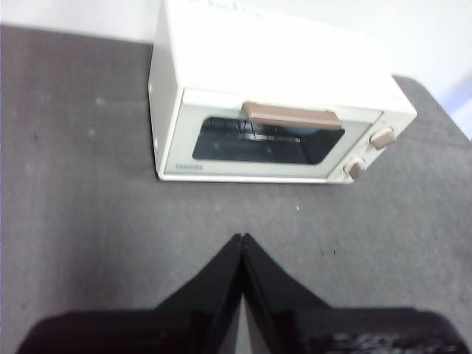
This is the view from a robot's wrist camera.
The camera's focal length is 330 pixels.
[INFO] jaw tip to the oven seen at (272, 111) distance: 31 cm
